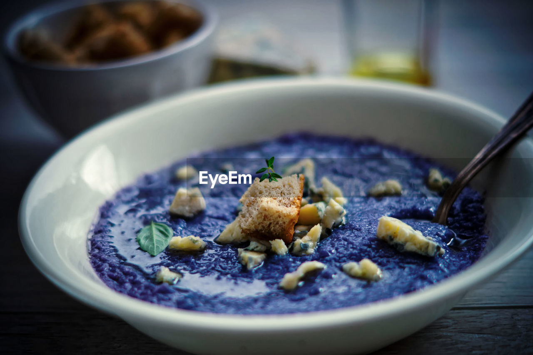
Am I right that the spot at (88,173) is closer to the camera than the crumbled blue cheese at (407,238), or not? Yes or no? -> No
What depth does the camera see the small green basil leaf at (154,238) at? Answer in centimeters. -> Approximately 30.1 cm
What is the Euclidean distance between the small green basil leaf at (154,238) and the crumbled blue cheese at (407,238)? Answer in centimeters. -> Approximately 10.0 cm
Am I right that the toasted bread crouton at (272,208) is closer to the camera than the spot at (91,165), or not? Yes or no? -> Yes
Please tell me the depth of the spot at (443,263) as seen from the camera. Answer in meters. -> Approximately 0.278 m
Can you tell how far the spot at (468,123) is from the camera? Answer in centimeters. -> Approximately 33.8 cm
